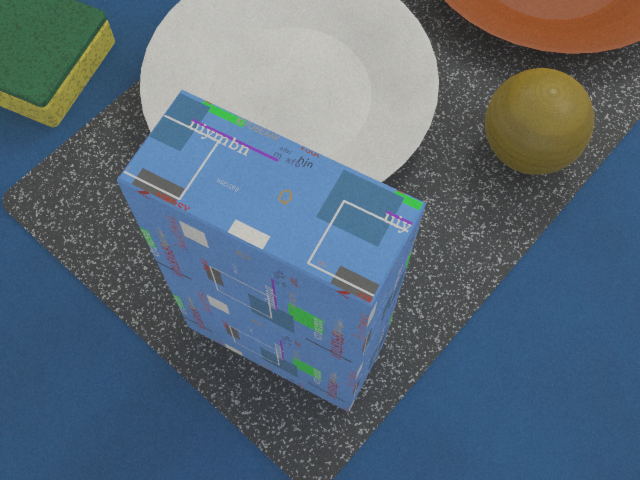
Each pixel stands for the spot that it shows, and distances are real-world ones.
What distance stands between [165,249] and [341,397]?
11.9 cm

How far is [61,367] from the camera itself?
393mm

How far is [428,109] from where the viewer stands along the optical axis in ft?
1.41

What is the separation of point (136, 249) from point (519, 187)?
0.21 metres

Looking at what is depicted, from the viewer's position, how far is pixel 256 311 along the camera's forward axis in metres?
0.30

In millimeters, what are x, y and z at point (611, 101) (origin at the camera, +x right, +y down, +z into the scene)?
(172, -82, 458)

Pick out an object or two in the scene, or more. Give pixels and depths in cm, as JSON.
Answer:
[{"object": "plate", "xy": [303, 73], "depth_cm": 45.9}]

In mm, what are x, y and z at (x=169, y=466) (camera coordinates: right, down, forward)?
(-73, 109, 374)

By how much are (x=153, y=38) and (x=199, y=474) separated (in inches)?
9.60

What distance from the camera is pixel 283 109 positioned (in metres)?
0.45

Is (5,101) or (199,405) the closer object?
(199,405)

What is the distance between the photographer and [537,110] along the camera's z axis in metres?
0.39

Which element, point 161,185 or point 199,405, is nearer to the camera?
point 161,185

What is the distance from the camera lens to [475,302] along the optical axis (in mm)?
407

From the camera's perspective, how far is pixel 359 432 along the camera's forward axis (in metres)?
0.38

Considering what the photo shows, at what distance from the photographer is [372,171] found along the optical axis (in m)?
0.42

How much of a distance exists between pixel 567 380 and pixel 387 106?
179 mm

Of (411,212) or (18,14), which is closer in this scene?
(411,212)
